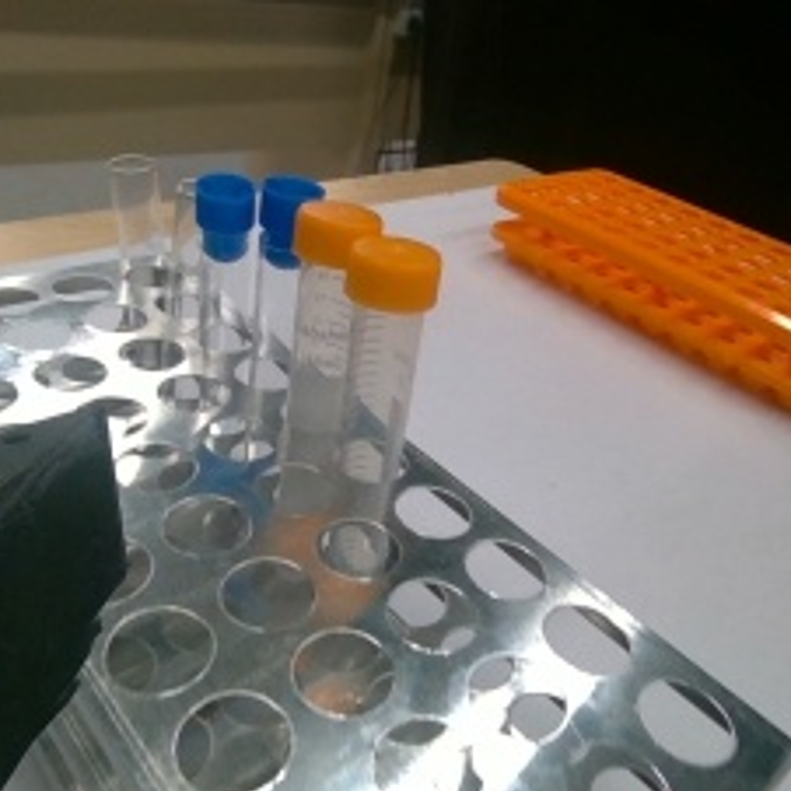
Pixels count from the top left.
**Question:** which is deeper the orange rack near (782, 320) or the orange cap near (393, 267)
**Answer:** orange rack

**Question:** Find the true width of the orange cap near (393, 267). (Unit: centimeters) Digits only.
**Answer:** 2.0

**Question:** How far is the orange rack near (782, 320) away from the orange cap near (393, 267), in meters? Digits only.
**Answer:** 0.299

